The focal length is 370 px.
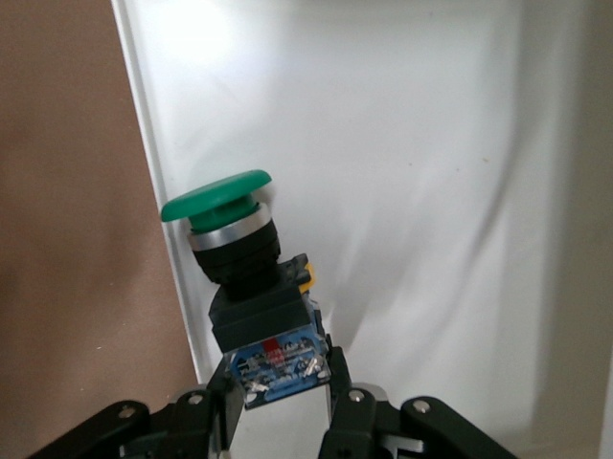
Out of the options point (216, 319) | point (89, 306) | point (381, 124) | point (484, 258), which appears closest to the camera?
point (216, 319)

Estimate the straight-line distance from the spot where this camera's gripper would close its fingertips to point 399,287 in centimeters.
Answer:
6.3

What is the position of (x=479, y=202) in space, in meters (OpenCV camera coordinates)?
(0.075, -0.013, 0.163)

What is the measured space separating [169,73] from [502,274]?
169 millimetres

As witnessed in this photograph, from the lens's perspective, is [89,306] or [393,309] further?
[89,306]

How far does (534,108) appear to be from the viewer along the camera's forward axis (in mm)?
154

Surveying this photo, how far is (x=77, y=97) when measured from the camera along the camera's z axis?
0.673 feet

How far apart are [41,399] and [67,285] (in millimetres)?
88

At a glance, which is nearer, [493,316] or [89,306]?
[493,316]

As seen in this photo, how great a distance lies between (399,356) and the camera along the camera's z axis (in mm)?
184

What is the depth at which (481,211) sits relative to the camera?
165 mm

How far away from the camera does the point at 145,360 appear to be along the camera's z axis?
25.6 cm

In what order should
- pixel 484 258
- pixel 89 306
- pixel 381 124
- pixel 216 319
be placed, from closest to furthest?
pixel 216 319 → pixel 381 124 → pixel 484 258 → pixel 89 306

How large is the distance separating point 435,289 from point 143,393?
0.715 feet

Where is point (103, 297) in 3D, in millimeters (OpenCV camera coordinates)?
(-133, 44, 239)

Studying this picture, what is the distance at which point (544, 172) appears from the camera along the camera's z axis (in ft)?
0.533

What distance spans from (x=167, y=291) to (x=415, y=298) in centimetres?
15.9

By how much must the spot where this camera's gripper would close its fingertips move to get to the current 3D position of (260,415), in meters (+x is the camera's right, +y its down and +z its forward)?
(-0.013, 0.032, 0.020)

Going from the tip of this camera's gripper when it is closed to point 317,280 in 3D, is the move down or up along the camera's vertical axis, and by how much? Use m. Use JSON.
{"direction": "up", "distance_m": 0.038}

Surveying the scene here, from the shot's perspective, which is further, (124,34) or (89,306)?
(89,306)

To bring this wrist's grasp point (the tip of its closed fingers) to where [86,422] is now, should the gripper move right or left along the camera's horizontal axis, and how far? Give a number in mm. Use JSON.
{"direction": "left", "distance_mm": 53}

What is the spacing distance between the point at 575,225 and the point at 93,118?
0.258 m

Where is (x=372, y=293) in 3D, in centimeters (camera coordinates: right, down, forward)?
(2.9, 2.9, 17.1)

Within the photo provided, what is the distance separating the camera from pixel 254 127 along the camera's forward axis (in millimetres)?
143

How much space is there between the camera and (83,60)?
0.200 meters

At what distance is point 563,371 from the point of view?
0.197 m
